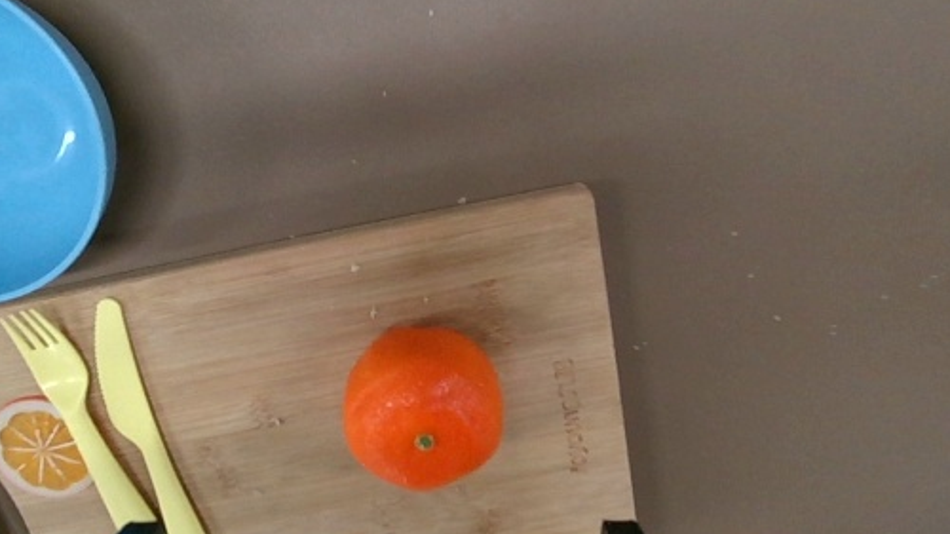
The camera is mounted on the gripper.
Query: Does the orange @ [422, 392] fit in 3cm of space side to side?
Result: No
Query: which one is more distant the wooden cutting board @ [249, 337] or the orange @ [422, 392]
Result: wooden cutting board
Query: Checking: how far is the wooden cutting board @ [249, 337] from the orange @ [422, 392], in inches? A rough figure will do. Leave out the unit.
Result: 4
